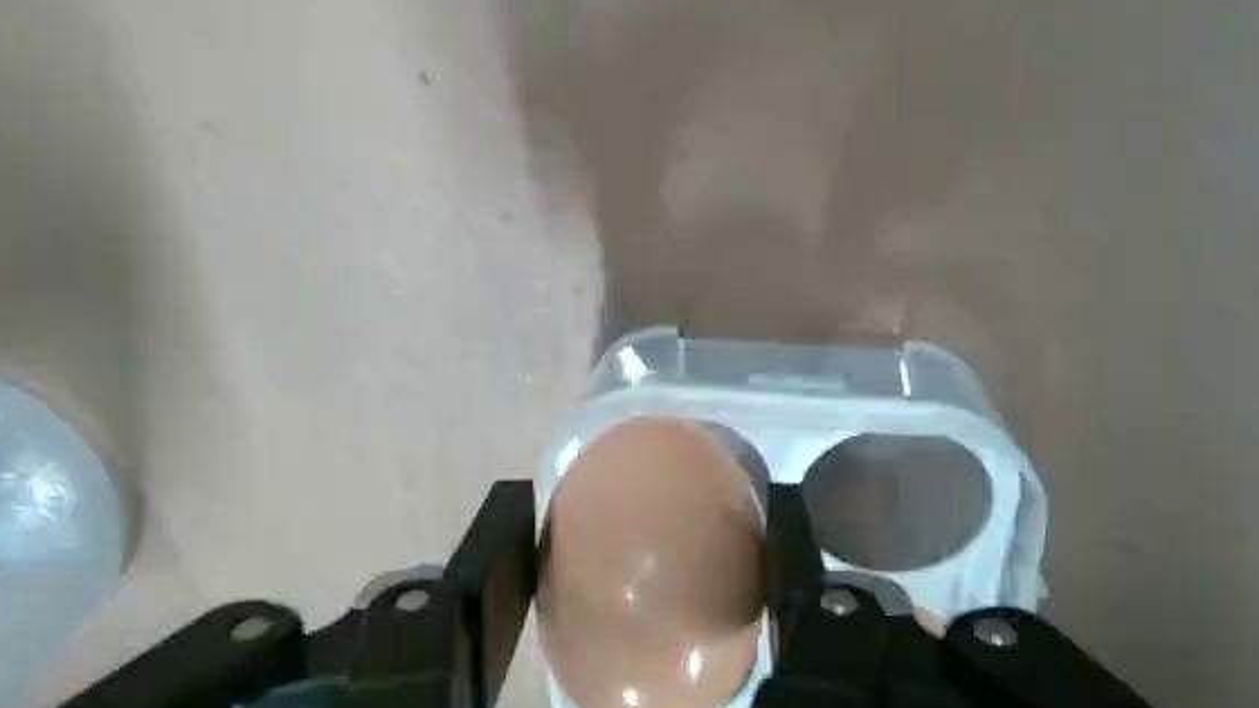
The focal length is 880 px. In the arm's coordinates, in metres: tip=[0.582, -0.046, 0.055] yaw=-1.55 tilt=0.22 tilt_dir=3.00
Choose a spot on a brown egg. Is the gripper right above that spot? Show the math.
Brown egg: at (648, 527)
Going straight down, the gripper lands at: (652, 524)
Error right in the picture ~ 0.001 m
Error up in the picture ~ 0.011 m
Picture right, in the arm's axes = (cos(yaw), sin(yaw)) = (cos(-1.55), sin(-1.55)) = (0.021, -1.000)
Picture up, in the arm's axes = (-sin(yaw), cos(yaw)) = (1.000, 0.021)
Move = error right * picture right + error up * picture up = 0.001 * (0.021, -1.000) + 0.011 * (1.000, 0.021) = (0.011, -0.001) m
Goal = tip + move = (0.582, -0.046) + (0.011, -0.001) = (0.593, -0.047) m
Length of the move = sqrt(0.011**2 + (-0.001)**2) = 0.011 m
Lined up (within 0.02 m)? 0.011 < 0.02, so yes
